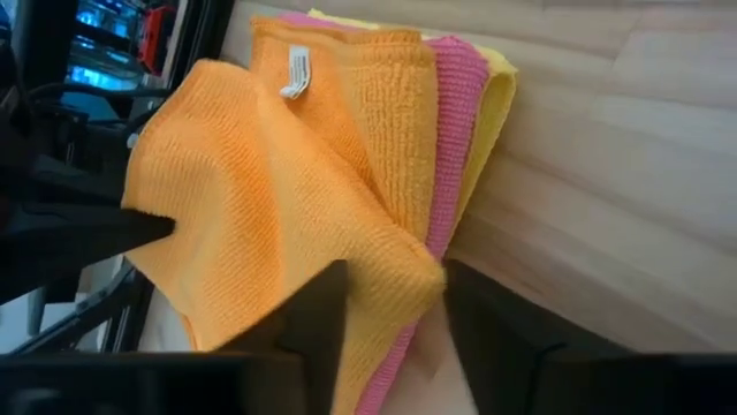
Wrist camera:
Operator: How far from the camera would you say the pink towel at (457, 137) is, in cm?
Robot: Close to 11.4 cm.
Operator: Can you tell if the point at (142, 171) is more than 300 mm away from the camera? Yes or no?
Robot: no
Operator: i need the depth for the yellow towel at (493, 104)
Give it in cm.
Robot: Roughly 12.5 cm.
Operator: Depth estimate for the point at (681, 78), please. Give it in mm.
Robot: Roughly 109 mm.
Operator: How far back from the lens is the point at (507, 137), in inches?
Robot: The point at (507, 137) sits about 5.8 in away.
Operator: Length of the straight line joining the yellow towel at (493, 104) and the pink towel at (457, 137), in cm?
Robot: About 2.3 cm apart.
